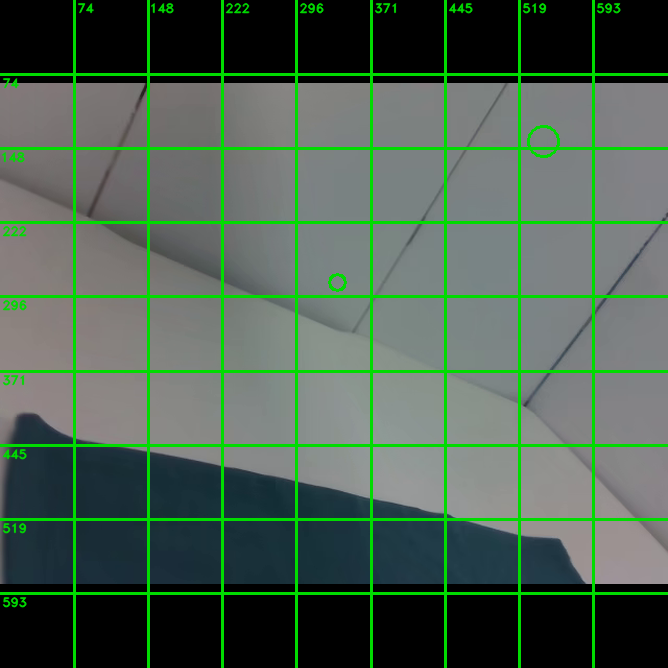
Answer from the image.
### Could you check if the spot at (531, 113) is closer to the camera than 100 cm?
Yes.

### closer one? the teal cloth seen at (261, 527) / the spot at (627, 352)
The teal cloth seen at (261, 527).

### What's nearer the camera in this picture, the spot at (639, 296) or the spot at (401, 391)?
The spot at (401, 391).

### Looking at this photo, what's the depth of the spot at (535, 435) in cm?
98.6 cm.

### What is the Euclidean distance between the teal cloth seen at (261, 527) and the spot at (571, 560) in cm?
37.3 cm.

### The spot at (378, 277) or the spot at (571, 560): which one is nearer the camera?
The spot at (571, 560).

